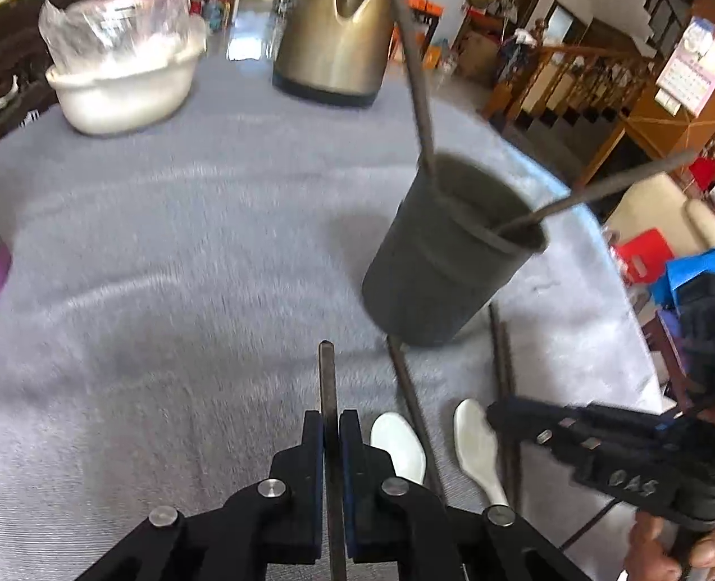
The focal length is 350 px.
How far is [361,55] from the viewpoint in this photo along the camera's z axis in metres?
0.354

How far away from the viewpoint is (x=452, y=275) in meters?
0.166

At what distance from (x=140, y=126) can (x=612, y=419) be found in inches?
17.27

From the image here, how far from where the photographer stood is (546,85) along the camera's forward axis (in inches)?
92.10

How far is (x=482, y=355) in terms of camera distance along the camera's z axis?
217 millimetres

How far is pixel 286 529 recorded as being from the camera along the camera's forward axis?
0.197 feet

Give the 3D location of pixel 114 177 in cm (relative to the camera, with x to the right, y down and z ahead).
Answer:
(-18.7, -9.6, 21.3)

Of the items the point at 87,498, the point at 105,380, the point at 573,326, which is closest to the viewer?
the point at 87,498

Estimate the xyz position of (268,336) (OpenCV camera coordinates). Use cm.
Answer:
(-4.7, 2.4, 17.6)

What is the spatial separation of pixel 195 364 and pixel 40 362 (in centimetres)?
9.2

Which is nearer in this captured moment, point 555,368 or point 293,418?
point 293,418

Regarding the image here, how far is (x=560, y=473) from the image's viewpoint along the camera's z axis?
0.597ft

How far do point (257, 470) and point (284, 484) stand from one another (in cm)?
7.8

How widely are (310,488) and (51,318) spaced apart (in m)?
0.175

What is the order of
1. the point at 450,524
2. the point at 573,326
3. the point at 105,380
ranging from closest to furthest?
1. the point at 450,524
2. the point at 105,380
3. the point at 573,326

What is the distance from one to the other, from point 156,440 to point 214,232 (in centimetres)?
13.4

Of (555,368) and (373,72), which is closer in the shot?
(555,368)

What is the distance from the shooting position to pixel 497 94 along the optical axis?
2603 mm

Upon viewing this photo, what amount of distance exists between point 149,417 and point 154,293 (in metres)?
0.071

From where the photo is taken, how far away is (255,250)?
0.686 ft

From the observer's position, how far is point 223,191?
0.234 m

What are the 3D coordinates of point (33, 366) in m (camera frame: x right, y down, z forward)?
(-0.169, 0.034, 0.117)

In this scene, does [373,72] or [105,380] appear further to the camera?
[373,72]
